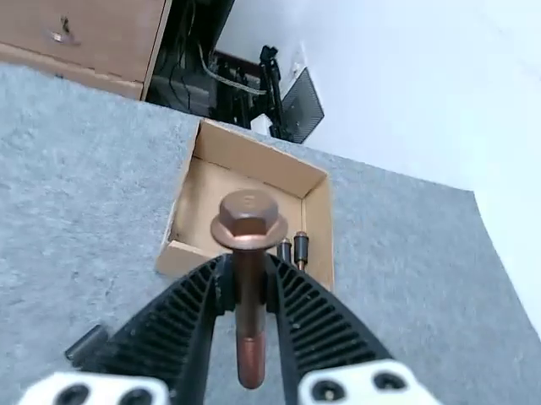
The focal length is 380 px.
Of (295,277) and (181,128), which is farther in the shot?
(181,128)

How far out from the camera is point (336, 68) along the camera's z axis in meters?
1.047

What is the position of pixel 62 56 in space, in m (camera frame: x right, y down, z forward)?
(-0.521, -0.369, 1.013)

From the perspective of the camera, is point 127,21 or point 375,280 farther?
point 127,21

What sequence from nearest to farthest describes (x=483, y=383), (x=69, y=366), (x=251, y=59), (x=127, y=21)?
(x=69, y=366), (x=483, y=383), (x=127, y=21), (x=251, y=59)

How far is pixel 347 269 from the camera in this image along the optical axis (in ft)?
1.748

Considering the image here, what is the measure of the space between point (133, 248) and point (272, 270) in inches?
13.21

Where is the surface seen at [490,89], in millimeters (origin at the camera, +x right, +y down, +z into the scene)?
(407, -192, 683)

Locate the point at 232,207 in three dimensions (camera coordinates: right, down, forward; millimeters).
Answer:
(-8, 3, 112)

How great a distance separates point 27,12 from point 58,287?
828 millimetres

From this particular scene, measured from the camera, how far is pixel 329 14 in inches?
41.89

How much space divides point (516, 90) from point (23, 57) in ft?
3.667

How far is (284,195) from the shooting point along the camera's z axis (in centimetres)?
55.9

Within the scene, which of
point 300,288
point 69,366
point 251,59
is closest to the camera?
point 300,288

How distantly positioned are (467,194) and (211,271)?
2.477ft

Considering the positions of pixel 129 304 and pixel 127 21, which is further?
pixel 127 21

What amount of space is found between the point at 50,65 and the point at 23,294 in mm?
867

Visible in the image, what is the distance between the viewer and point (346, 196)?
62.5cm

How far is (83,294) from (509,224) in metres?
0.678

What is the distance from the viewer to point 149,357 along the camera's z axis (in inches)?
3.32

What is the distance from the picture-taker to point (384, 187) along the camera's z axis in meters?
0.671

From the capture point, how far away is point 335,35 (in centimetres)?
104.6

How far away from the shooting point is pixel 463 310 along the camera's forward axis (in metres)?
0.567
